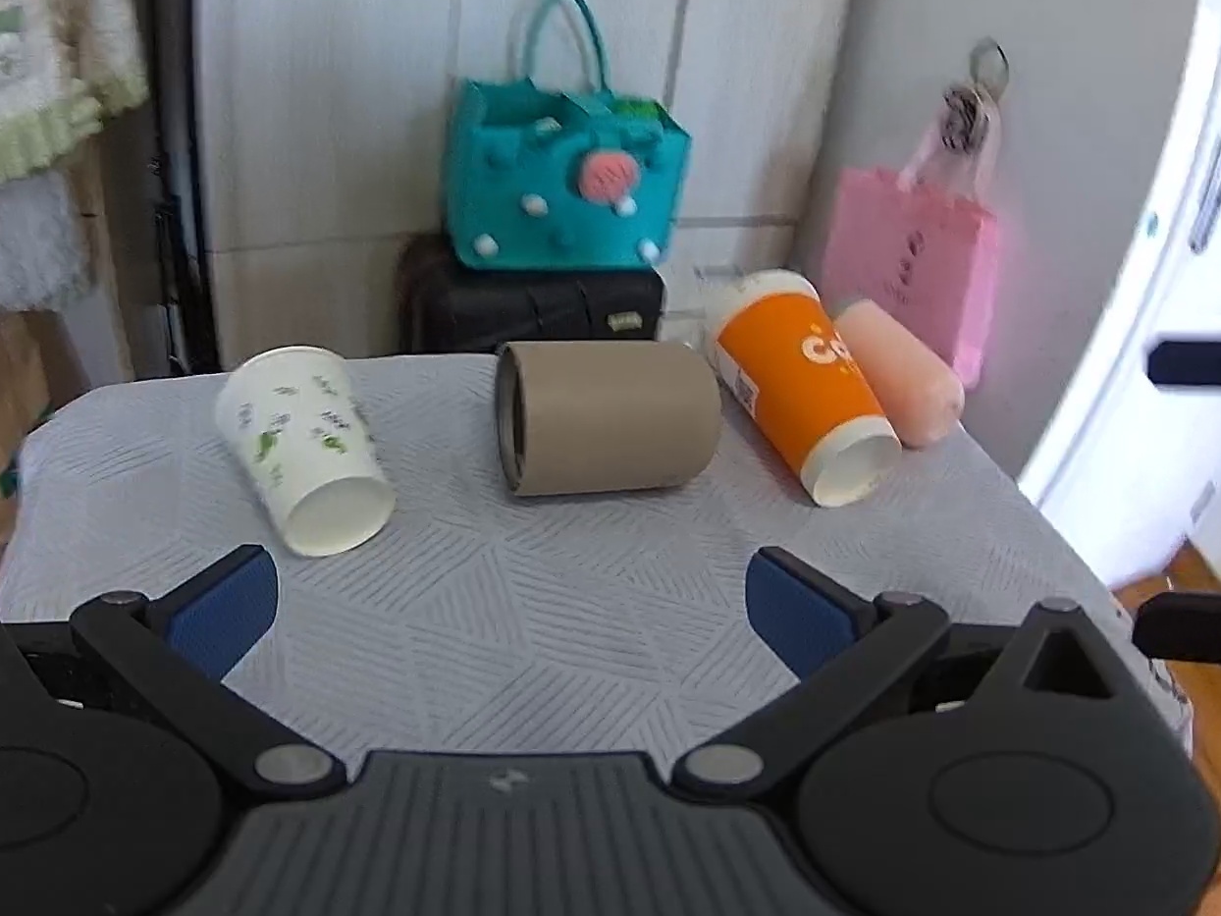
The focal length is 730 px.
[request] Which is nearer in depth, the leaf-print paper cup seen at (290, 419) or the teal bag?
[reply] leaf-print paper cup
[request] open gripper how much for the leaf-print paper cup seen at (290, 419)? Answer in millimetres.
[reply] 56
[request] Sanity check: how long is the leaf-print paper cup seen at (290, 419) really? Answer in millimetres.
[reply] 98
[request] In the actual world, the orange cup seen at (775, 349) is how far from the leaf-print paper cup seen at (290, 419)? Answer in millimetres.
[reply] 270
